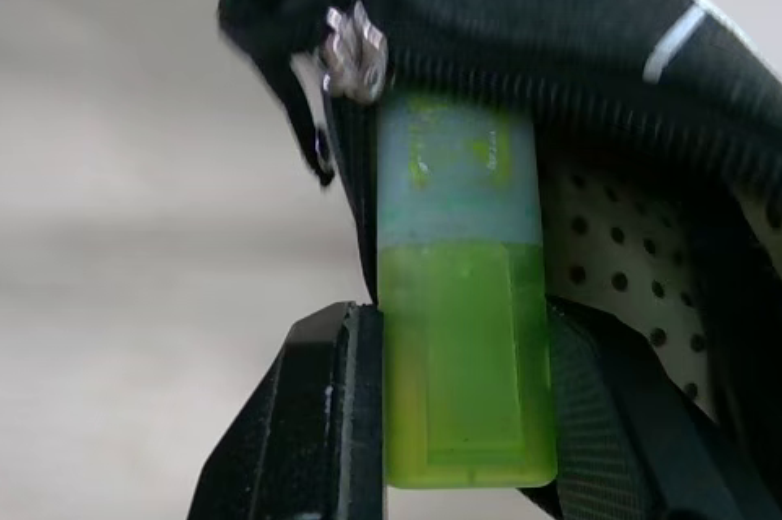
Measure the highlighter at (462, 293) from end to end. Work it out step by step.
Actual size ~ 5.4 cm
Opposite edges: (453, 99), (472, 487)
Size in the image = sqrt((472 - 453)**2 + (487 - 99)**2) = 388 px
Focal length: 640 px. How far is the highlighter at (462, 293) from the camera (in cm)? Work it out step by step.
Distance from the camera = focal length * actual size / size in the image = 640 * 5.4 / 388 = 8.9 cm
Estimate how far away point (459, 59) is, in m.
0.086
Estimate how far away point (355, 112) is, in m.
0.098
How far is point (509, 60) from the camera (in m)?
0.083
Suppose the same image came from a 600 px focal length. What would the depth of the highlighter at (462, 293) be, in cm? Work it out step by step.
Distance from the camera = focal length * actual size / size in the image = 600 * 5.4 / 388 = 8.4 cm
